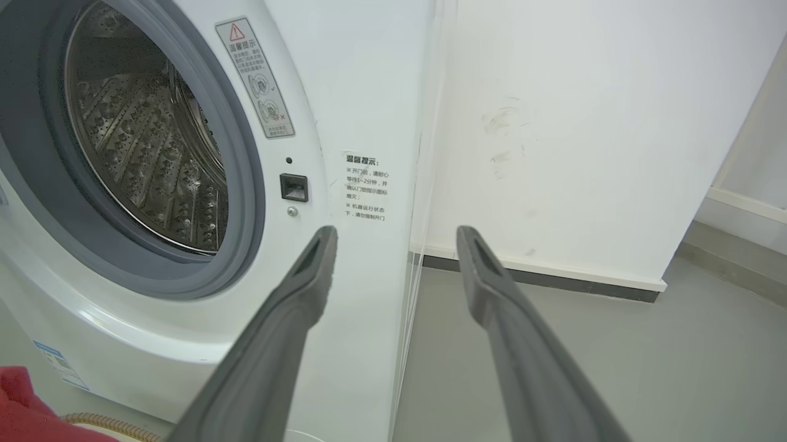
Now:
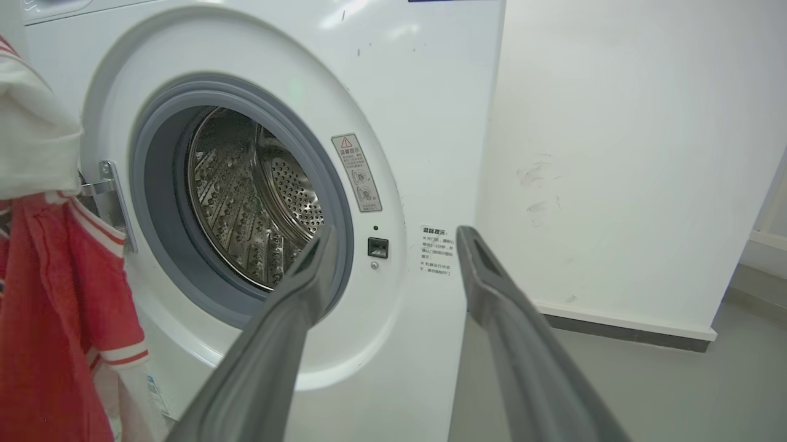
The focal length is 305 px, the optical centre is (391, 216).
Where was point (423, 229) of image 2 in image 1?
[346, 158]
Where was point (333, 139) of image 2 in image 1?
[218, 27]
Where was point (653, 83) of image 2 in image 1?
[631, 18]
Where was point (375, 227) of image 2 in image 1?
[288, 159]
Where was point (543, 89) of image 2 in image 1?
[513, 20]
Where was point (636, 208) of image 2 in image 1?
[601, 158]
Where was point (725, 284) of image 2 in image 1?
[679, 237]
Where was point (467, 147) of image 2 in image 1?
[402, 28]
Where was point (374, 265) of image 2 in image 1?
[291, 211]
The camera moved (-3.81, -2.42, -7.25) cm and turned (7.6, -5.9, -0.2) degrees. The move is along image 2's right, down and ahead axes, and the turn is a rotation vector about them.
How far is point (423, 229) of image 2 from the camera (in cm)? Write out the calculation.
Match in image 1: (346, 158)
Lens distortion: small
Corrected for the turn = (346, 158) rotated by (-7.6, 5.9, 0.2) degrees = (378, 199)
Parallax in x = 378 - 423 = -45 px
Pixels from centre = 378 - 391 = -13 px
Depth = (focal length * move right - pixels from centre * move ahead) / parallax = (305 * (-3.81) - (-13) * (-7.25)) / (-45) = (-1162.05 - 94.25) / (-45) = -1256.3 / (-45) = 27.9 cm
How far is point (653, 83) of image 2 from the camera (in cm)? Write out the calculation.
Match in image 1: (631, 18)
Lens distortion: too large to triangulate
Estimated depth ~ 67.1 cm
